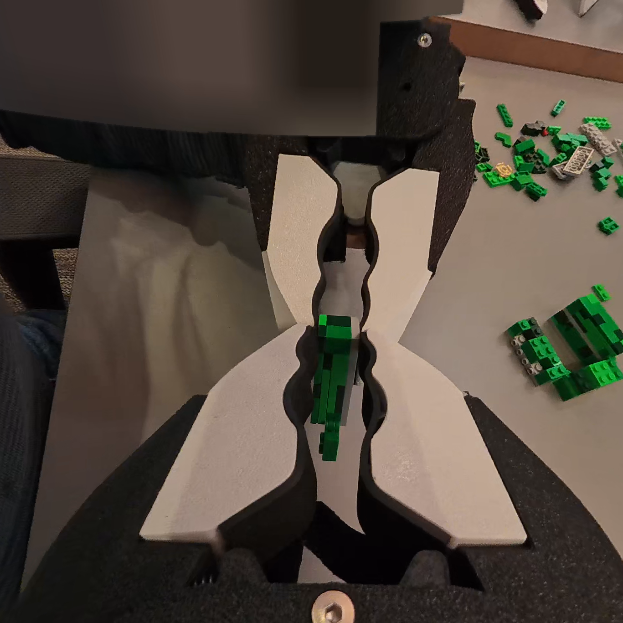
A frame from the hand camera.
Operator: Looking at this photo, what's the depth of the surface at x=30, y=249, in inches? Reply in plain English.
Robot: The distance between the lens and the surface at x=30, y=249 is 13.1 in.
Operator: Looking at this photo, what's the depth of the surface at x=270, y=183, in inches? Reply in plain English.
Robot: The distance between the lens and the surface at x=270, y=183 is 6.4 in.
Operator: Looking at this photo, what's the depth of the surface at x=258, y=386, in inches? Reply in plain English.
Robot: The distance between the lens and the surface at x=258, y=386 is 3.8 in.
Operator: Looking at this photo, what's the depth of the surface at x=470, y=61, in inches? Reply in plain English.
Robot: The distance between the lens and the surface at x=470, y=61 is 18.5 in.
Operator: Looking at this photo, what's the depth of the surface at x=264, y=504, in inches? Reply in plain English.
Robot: The distance between the lens and the surface at x=264, y=504 is 2.5 in.
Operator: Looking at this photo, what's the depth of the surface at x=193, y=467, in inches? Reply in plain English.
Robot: The distance between the lens and the surface at x=193, y=467 is 2.9 in.
